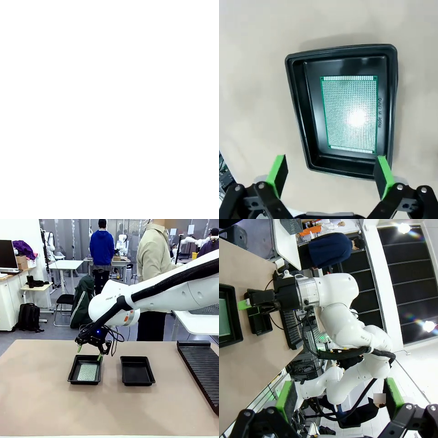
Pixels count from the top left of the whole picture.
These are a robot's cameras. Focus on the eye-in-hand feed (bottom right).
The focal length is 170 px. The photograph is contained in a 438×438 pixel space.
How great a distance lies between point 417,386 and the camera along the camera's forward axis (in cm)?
350.6

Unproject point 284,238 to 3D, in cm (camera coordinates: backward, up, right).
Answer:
(-121.8, 75.3, -38.2)

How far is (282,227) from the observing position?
1187mm

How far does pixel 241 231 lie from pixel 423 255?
614.2 cm

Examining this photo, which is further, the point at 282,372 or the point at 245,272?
the point at 282,372

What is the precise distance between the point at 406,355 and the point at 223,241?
574.7 cm

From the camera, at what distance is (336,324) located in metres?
0.44

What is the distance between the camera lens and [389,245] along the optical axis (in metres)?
5.21

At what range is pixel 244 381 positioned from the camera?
0.49 metres

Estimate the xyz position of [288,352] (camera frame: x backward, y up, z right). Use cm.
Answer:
(-92.1, -13.3, -23.0)

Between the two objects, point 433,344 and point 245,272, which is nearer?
point 245,272

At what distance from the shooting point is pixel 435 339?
17.469 feet

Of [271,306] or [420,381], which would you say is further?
[420,381]

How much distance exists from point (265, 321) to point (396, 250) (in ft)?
19.62

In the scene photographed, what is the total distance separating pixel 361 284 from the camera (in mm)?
5620

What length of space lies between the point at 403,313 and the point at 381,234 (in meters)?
3.07

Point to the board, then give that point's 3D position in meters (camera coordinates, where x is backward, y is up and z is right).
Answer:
[219, 310], at (-0.439, 0.057, -0.346)

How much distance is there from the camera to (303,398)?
97.1 cm
